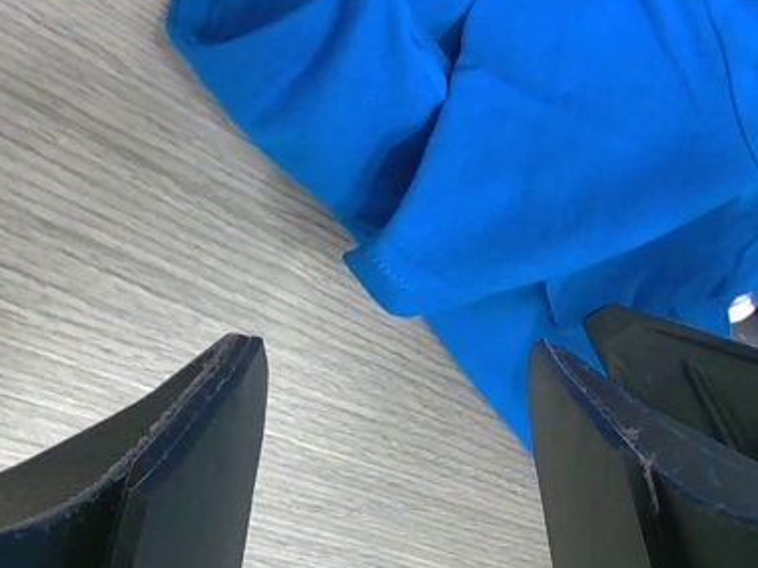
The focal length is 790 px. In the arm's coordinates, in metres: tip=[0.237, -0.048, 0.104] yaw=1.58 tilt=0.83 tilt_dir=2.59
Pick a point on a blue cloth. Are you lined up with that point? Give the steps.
Blue cloth: at (563, 78)
Going straight down, the gripper lands at: (236, 268)
Gap right in the picture ≈ 0.106 m
Gap up in the picture ≈ 0.055 m
Picture right, in the arm's axes = (cos(yaw), sin(yaw)) = (cos(1.58), sin(1.58)) = (-0.009, 1.000)
Picture up, in the arm's axes = (-sin(yaw), cos(yaw)) = (-1.000, -0.009)
Move = gap right × picture right + gap up × picture up = 0.106 × (-0.009, 1.000) + 0.055 × (-1.000, -0.009) = (-0.056, 0.106) m
Target = tip + move = (0.237, -0.048) + (-0.056, 0.106) = (0.181, 0.058) m
Distance to move = √((-0.056)² + 0.106²) = 0.120 m
Lined up (within 0.02 m)? 0.120 ≥ 0.02, so no
